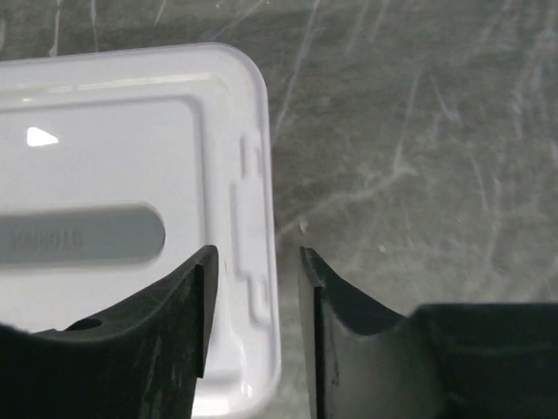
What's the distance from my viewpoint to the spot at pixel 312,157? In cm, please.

Somewhere near 36.2 cm.

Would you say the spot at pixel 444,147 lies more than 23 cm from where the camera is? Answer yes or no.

yes

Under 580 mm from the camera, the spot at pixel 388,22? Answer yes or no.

yes

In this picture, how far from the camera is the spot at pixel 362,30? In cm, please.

Looks like 35.9 cm.

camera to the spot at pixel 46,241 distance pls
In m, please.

About 0.215 m.

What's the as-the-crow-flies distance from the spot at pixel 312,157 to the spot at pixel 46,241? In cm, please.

I get 23.2 cm.

